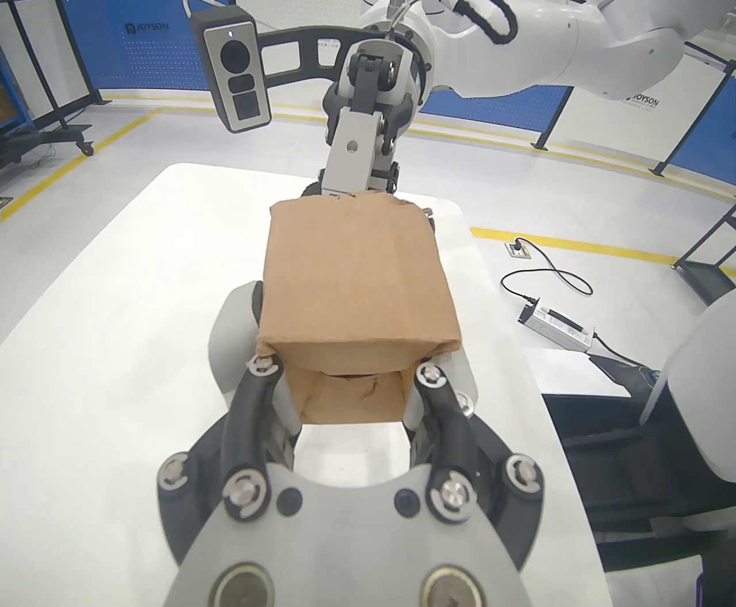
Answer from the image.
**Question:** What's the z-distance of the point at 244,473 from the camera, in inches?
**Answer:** Depth: 2.5 in.

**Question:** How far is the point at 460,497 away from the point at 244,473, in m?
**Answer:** Best guess: 0.050 m.

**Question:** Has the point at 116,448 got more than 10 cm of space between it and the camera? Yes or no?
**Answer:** Yes

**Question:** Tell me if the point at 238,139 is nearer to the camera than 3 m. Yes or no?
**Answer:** Yes

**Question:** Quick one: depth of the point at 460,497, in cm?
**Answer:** Roughly 6.0 cm from the viewpoint.

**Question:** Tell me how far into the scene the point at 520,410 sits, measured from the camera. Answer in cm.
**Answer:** It's 29.3 cm away.

